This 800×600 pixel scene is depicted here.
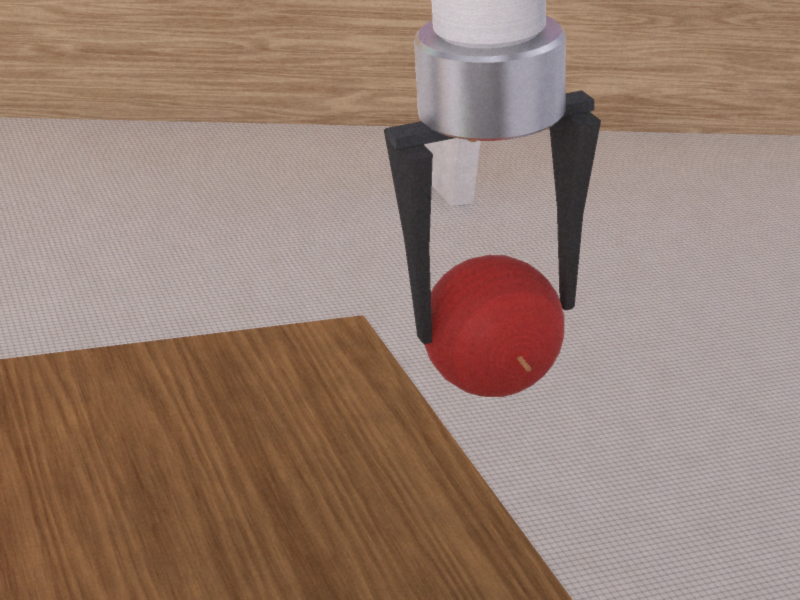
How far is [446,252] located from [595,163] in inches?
28.71

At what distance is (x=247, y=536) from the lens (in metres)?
0.990

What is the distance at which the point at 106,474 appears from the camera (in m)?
1.040

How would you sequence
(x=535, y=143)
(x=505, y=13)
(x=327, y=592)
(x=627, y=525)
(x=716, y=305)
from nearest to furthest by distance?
(x=505, y=13) → (x=327, y=592) → (x=627, y=525) → (x=716, y=305) → (x=535, y=143)

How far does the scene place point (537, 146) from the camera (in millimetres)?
3705

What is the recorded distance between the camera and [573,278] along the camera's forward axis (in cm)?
65.2

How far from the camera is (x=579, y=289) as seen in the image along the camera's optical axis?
2985mm

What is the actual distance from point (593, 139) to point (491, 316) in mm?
93

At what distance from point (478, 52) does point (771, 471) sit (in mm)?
2011

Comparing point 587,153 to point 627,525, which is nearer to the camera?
point 587,153

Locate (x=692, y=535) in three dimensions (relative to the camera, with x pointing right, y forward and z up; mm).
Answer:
(480, 2246, -386)

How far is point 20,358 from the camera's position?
1.174 meters

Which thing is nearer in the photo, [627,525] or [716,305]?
[627,525]

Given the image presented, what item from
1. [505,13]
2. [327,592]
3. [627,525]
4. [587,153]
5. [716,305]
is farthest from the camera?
[716,305]

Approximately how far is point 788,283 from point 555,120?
264.3 cm

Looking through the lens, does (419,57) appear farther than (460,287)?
No

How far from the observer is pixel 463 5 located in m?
0.555

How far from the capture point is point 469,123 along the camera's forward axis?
1.874ft

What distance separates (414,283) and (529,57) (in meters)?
0.123

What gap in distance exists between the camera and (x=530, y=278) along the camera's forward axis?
2.106 ft

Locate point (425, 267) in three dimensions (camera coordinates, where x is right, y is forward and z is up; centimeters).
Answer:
(1.2, 61.9, 1.5)

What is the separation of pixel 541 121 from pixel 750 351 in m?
2.332

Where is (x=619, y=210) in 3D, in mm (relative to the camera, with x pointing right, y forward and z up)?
(541, 3376, 221)
